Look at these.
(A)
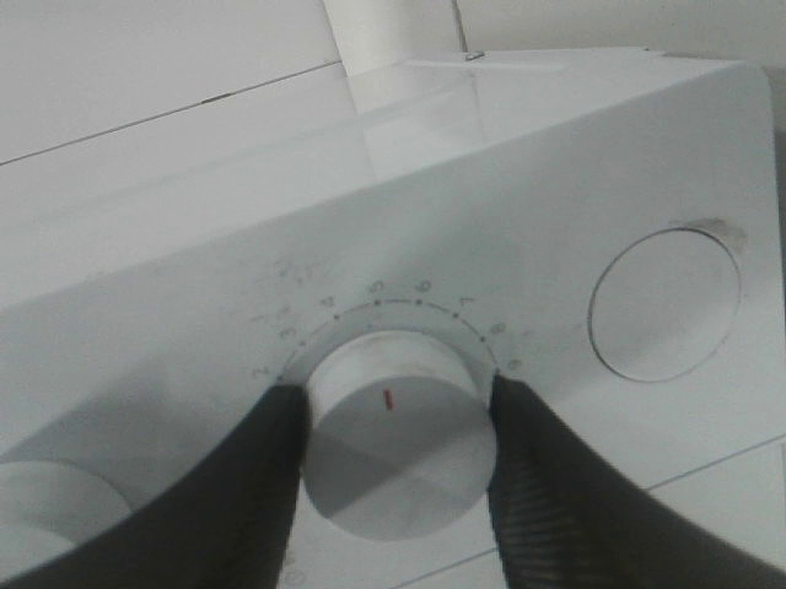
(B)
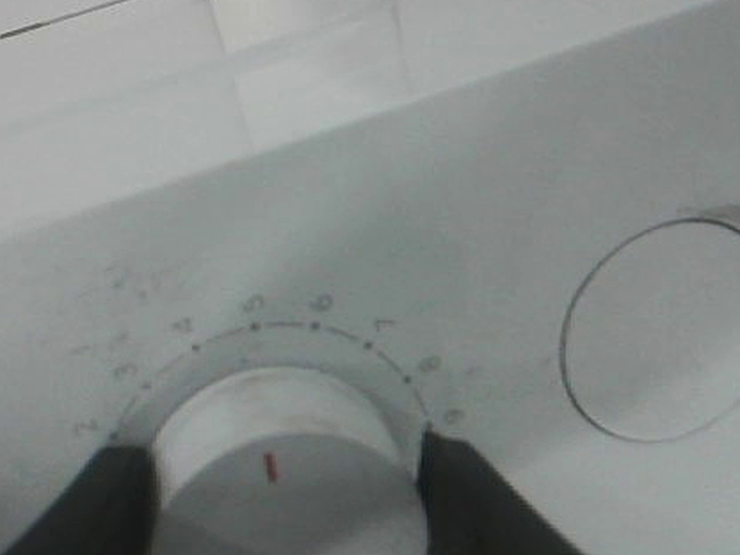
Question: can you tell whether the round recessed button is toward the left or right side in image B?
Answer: right

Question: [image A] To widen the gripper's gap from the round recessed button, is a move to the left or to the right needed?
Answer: left

